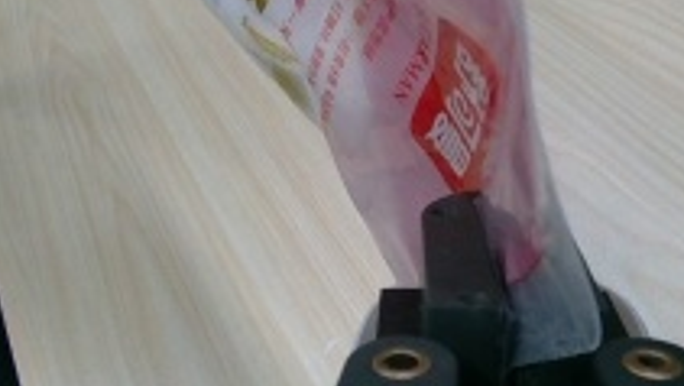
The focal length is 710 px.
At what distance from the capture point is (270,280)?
12.77 inches

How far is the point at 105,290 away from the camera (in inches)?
13.48

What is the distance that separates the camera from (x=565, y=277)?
8.6 cm

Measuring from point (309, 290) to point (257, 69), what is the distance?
15.9 centimetres

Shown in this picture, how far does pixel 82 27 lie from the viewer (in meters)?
0.49

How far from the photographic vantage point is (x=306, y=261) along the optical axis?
12.87 inches

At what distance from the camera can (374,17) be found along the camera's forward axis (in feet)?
0.43

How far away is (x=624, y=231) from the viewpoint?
0.30 meters

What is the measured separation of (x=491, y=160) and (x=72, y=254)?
11.83 inches

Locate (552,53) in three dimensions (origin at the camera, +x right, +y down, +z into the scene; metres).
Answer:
(0.116, -0.077, 0.378)

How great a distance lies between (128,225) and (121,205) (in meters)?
0.01

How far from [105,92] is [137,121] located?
39 millimetres

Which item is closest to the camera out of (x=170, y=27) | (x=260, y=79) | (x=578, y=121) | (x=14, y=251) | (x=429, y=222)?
(x=429, y=222)

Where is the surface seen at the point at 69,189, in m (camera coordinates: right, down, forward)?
(-0.143, -0.001, 0.392)

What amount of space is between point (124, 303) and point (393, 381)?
28.7 cm

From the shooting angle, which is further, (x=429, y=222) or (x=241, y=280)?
(x=241, y=280)

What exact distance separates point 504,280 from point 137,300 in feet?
0.90

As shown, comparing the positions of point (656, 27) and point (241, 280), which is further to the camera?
point (656, 27)

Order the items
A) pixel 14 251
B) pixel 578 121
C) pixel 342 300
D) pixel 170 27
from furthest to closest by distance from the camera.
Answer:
pixel 170 27 → pixel 14 251 → pixel 578 121 → pixel 342 300

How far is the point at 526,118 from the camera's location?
89mm

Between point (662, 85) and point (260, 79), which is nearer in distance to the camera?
point (662, 85)

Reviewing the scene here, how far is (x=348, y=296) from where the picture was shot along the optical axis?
0.31m

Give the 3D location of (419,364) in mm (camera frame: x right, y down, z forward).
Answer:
(8, 18, 73)
